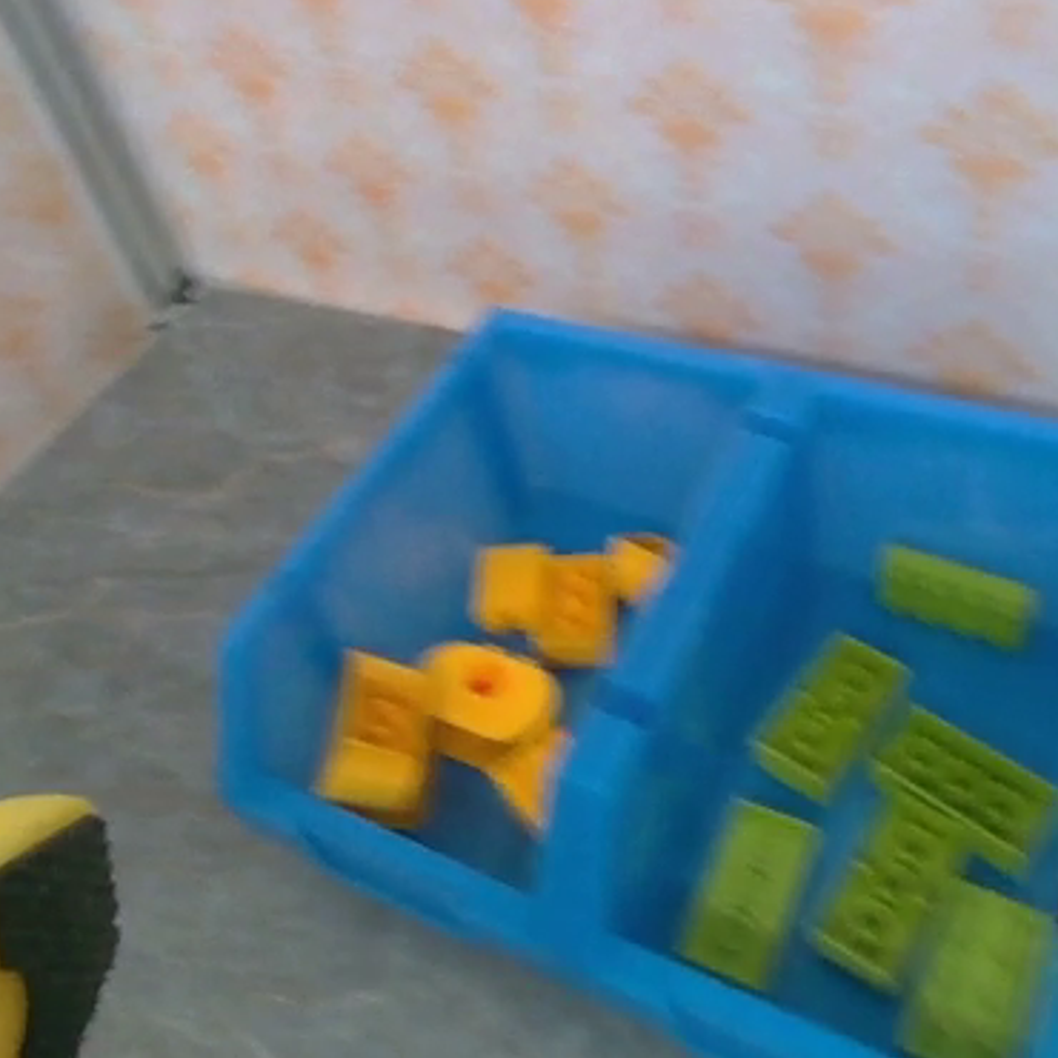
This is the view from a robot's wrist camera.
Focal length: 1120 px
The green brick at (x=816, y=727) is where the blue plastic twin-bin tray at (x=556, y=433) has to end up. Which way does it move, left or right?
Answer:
Right.
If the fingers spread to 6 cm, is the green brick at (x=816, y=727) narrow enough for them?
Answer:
Yes.
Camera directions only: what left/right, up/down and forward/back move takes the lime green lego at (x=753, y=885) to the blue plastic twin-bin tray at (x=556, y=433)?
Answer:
7.6 cm to the left, 16.7 cm up, 14.0 cm forward.
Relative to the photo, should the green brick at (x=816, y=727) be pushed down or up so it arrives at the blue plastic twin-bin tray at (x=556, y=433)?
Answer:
Up.
